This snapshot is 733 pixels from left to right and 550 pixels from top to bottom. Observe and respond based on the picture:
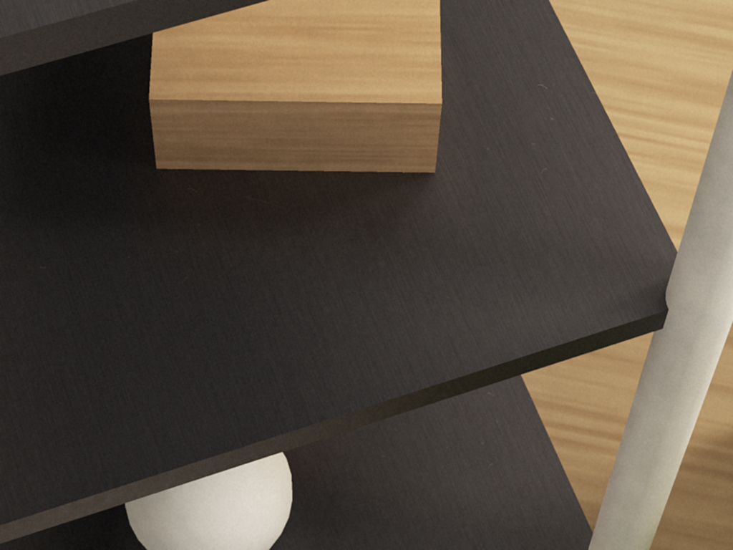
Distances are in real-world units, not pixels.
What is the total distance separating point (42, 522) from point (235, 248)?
92mm

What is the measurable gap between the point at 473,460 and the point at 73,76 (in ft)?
0.776

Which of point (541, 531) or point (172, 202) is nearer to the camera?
point (172, 202)

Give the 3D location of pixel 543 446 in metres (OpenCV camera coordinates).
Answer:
(0.064, 0.062, 0.775)

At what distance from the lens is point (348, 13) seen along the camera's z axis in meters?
0.583

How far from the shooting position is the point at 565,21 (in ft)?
2.901

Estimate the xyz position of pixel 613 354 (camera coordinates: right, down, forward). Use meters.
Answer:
(0.093, 0.030, 0.807)

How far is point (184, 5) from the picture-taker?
388mm

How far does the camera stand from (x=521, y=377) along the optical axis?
78.9 centimetres

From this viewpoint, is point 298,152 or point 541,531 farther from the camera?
point 541,531

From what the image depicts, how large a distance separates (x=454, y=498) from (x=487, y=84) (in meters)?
0.202

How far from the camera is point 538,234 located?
589 mm

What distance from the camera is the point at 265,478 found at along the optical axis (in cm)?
71.2

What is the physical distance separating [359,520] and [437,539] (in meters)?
0.028

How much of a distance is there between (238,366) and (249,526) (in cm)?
15.4

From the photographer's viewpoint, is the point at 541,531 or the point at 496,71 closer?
the point at 496,71

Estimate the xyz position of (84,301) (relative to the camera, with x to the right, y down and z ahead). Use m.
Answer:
(-0.076, 0.007, 0.575)

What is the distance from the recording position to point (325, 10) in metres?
0.583

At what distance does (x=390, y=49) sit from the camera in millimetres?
577

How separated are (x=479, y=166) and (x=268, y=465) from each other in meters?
0.162

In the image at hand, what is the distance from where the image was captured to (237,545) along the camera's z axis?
710 mm
